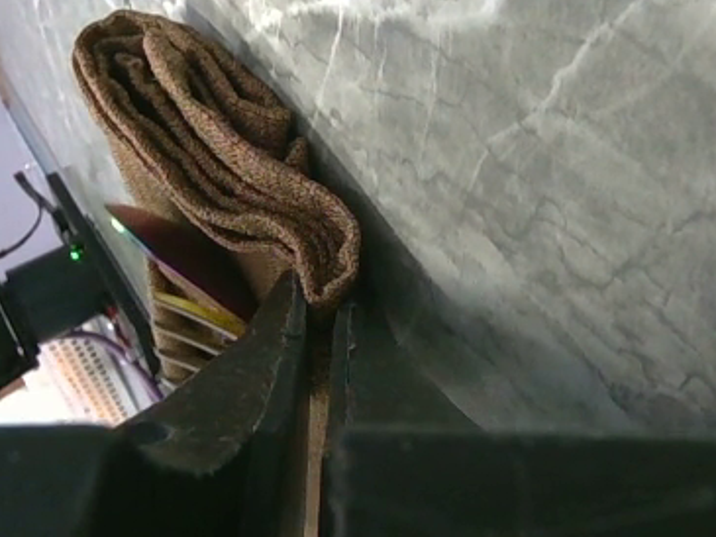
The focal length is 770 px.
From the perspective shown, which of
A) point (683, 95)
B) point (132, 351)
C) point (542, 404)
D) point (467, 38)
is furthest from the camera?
point (132, 351)

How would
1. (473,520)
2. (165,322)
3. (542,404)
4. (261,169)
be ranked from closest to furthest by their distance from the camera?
(473,520), (542,404), (261,169), (165,322)

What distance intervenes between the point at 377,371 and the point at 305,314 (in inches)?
1.07

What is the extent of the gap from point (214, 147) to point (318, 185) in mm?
23

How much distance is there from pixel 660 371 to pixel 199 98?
0.097 metres

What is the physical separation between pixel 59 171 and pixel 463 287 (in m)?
0.571

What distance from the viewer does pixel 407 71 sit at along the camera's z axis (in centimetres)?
10.2

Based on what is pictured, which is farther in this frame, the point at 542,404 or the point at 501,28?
the point at 542,404

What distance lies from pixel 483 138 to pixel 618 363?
31mm

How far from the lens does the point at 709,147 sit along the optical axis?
0.067 m

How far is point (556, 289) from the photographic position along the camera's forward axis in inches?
3.82

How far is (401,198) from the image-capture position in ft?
0.399

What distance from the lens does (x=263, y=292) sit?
0.528 feet

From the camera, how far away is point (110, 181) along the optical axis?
39.4 centimetres

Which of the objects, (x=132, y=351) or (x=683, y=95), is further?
(x=132, y=351)

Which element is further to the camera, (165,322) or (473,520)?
(165,322)

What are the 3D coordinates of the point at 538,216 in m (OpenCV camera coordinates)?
(0.022, -0.006, 0.092)

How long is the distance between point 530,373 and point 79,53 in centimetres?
11.0

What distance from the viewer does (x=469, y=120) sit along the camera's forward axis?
0.313ft

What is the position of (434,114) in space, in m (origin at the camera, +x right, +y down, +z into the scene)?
(0.010, -0.021, 0.102)

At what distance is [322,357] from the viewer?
100mm

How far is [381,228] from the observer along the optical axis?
5.22 inches

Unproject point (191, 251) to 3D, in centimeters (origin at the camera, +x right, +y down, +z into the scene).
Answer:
(-3.5, -0.4, 16.4)
